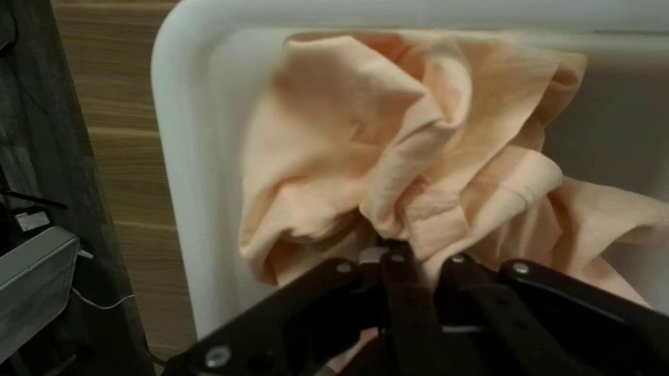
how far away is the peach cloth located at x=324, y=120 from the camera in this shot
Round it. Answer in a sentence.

The peach cloth located at x=324, y=120 sits 14 cm from the camera.

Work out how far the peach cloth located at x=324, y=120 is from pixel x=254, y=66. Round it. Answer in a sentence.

The direct distance between the peach cloth located at x=324, y=120 and pixel x=254, y=66 works out to 3 cm.

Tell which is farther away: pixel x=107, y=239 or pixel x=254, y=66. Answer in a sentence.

Of pixel x=107, y=239 and pixel x=254, y=66, the one sitting further away is pixel x=107, y=239.

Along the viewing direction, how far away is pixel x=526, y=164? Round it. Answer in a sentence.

From the lens, pixel x=526, y=164 is about 15 cm away.

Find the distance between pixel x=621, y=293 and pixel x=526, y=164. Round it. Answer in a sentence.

Measured in 3D, the distance from pixel x=621, y=293 to pixel x=526, y=164 is 9 cm.

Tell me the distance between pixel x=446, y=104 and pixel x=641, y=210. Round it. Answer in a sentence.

The Euclidean distance from pixel x=446, y=104 to pixel x=641, y=210 measures 11 cm.

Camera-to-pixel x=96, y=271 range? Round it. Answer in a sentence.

Looking through the camera, pixel x=96, y=271 is about 177 cm away.

